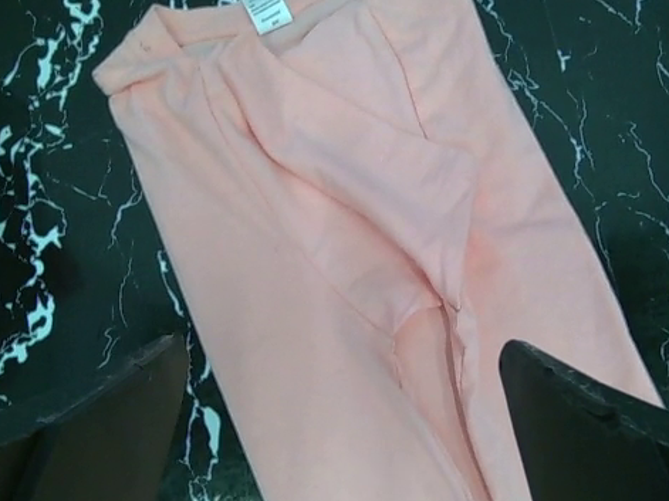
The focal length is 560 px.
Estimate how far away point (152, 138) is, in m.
0.347
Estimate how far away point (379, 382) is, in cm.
30.6
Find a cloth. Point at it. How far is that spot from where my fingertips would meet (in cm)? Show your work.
Where the fingertips would meet: pixel (343, 358), depth ≈ 14.9 cm
Cloth: pixel (368, 224), depth ≈ 32.9 cm
Forward = object depth - fingertip depth = 32.9 - 14.9 = 18.0 cm
Right of the fingertips ≈ 1.3 cm
Down from the fingertips ≈ -5.6 cm
Total distance = sqrt(forward^2 + right^2 + down^2) = sqrt(18.0^2 + 1.3^2 + (-5.6)^2) = 18.9 cm
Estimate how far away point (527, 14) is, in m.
0.374
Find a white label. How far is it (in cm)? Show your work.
Position in the image: (267, 10)
Opposite edges: (252, 17), (285, 1)
Size in the image = sqrt((285 - 252)^2 + (17 - 1)^2) = 37 px
Real size ≈ 2.5 cm
Distance from the camera = focal length * real size / size in the image = 560 * 2.5 / 37 = 37.8 cm
